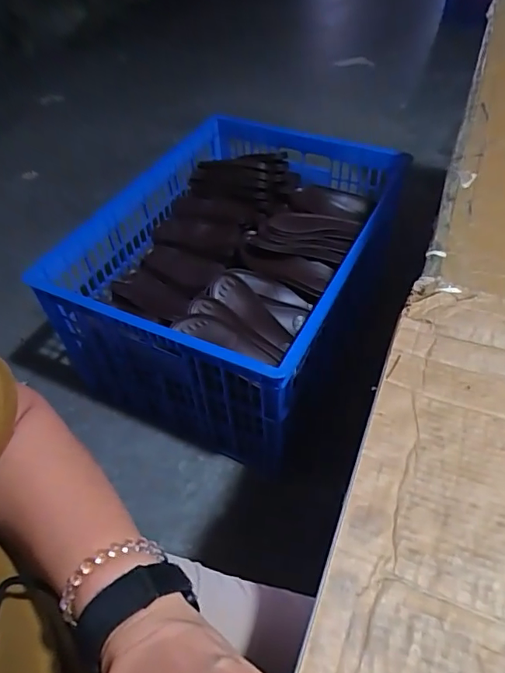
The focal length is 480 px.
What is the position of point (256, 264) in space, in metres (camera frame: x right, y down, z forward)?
(0.010, -0.166, 1.116)

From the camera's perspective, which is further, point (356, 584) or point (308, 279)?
point (308, 279)

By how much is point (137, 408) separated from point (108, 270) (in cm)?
37.4

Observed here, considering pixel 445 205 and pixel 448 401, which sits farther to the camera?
pixel 445 205

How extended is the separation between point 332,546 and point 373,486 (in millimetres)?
52

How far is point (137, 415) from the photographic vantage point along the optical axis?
1.26 meters

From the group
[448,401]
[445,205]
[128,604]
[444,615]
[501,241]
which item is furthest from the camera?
[445,205]

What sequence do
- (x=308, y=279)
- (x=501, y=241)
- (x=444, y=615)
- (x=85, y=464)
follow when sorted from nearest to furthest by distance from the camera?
1. (x=444, y=615)
2. (x=85, y=464)
3. (x=501, y=241)
4. (x=308, y=279)

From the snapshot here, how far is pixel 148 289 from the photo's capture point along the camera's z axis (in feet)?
4.10

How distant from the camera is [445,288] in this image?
0.43m

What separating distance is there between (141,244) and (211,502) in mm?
723

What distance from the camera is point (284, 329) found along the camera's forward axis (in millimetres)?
1014

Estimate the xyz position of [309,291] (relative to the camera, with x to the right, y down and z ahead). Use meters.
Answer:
(0.128, -0.100, 1.078)

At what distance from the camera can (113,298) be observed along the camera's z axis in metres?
1.17

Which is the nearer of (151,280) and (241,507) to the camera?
(241,507)

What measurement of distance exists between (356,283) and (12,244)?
1661mm

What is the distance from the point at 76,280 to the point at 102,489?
3.056ft

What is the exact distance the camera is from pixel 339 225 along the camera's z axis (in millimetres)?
1202

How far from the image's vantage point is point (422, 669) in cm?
26.7

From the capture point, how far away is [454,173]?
572 millimetres

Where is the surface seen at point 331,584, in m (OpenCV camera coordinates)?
(0.049, 0.153, 0.297)

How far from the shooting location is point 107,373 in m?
1.20

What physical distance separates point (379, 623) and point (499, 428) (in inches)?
6.62
